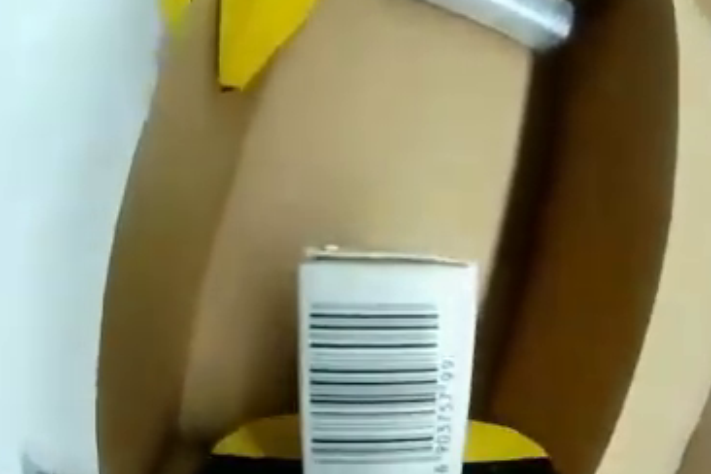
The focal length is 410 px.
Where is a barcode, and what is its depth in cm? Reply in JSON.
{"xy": [373, 356], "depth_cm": 6.1}
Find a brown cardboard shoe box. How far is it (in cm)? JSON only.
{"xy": [589, 168], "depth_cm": 15.3}
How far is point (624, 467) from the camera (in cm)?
11.6
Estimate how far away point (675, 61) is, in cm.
10.8
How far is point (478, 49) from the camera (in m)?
0.19
